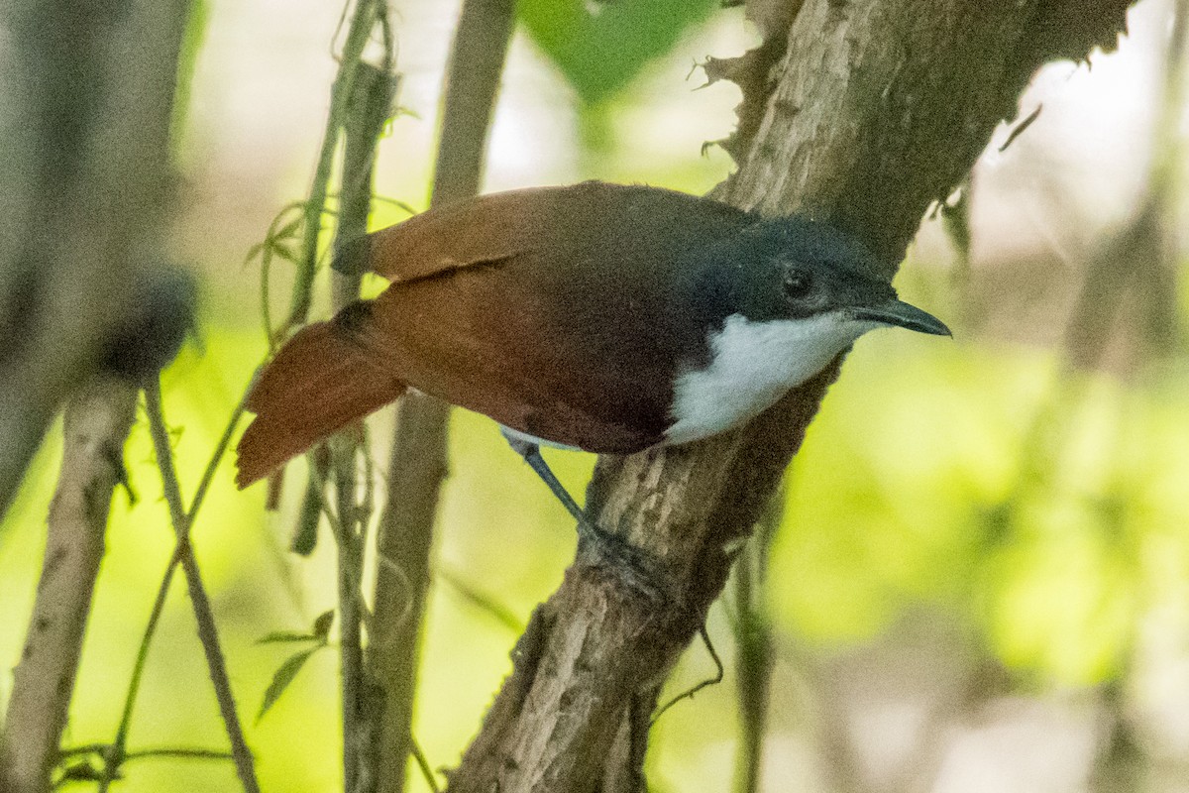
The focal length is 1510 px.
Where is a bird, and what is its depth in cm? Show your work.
Pixel: (581, 325)
Edges: (260, 373), (937, 319)
Size in the image = √((937 - 260)² + (373 - 319)²) = 679 px
Physical size ≈ 16.3 cm
Distance from the camera = focal length × physical size / size in the image = 1510 × 16.3 / 679 = 36.2 cm
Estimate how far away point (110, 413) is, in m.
0.339
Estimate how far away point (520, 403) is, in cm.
36.7
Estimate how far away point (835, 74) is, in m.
0.343
